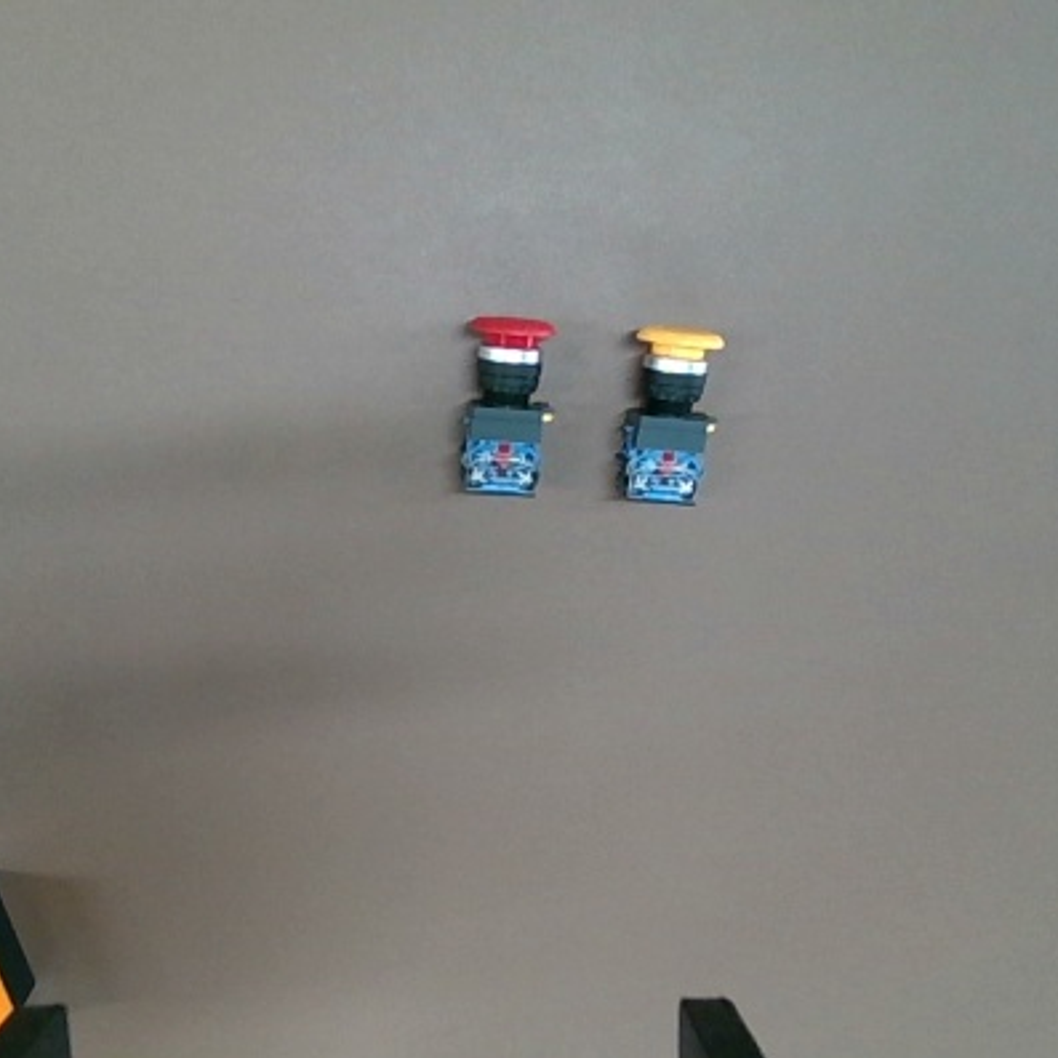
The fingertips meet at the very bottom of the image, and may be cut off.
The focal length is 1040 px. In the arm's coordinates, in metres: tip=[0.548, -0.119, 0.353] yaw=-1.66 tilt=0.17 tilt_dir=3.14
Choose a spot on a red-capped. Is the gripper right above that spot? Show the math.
Red-capped: at (505, 331)
Spot straight below the gripper: (401, 558)
Gap right in the picture ~ 0.048 m
Gap up in the picture ~ 0.106 m
Picture right, in the arm's axes = (cos(yaw), sin(yaw)) = (cos(-1.66), sin(-1.66)) = (-0.089, -0.996)
Picture up, in the arm's axes = (-sin(yaw), cos(yaw)) = (0.996, -0.089)
Move = gap right * picture right + gap up * picture up = 0.048 * (-0.089, -0.996) + 0.106 * (0.996, -0.089) = (0.101, -0.057) m
Target = tip + move = (0.548, -0.119) + (0.101, -0.057) = (0.649, -0.176) m
Length of the move = sqrt(0.101**2 + (-0.057)**2) = 0.116 m
Lined up (within 0.02 m)? 0.116 >= 0.02, so no
